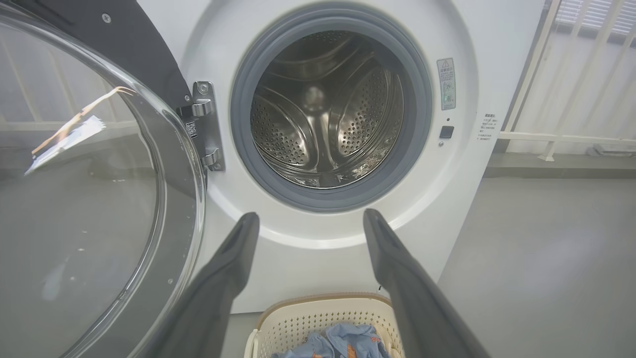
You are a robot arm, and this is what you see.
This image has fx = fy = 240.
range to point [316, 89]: 702 mm
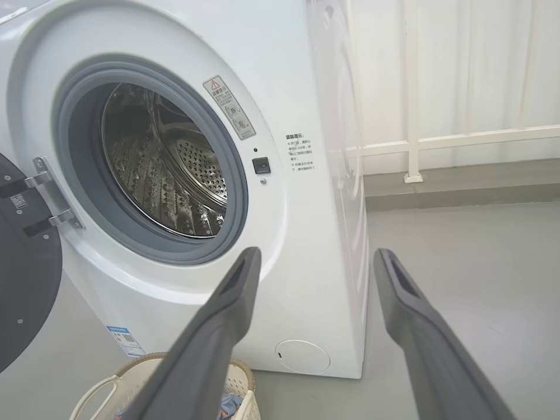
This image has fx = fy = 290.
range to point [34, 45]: 431 mm
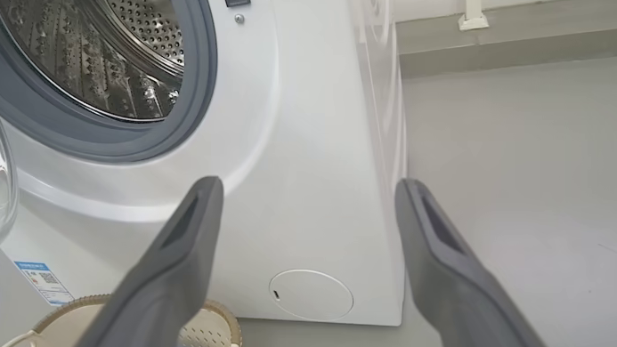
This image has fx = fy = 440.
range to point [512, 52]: 1105 mm
